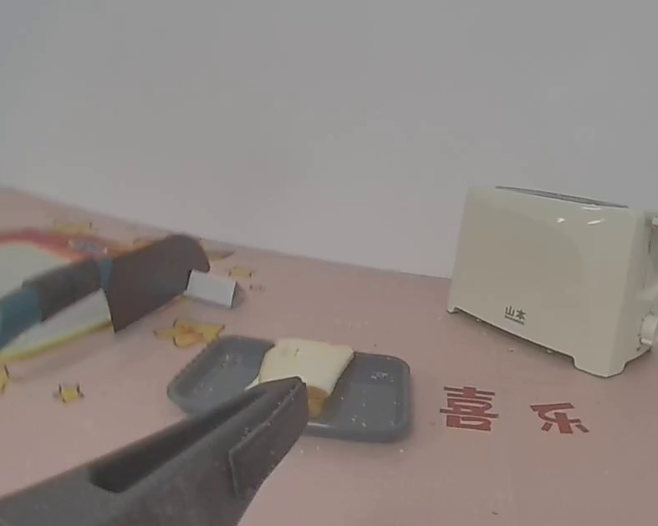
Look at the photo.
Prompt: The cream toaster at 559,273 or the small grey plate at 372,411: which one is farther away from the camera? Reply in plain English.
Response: The cream toaster, I'd say.

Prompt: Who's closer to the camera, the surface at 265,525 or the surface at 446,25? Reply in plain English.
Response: The surface at 265,525 is closer.

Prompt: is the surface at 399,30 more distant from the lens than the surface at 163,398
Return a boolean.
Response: True

